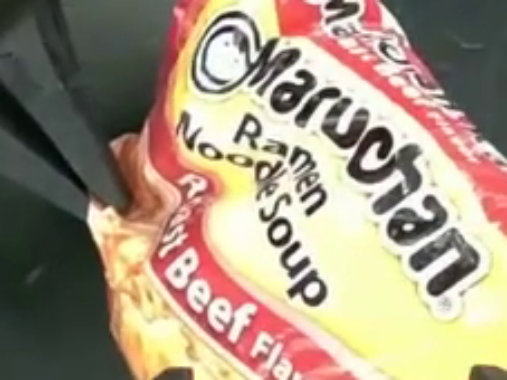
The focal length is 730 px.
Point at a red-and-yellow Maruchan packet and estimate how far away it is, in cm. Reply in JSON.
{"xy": [340, 255], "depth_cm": 15.6}
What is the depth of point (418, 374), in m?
0.150
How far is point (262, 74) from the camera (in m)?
0.168
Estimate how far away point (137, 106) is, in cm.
23.2
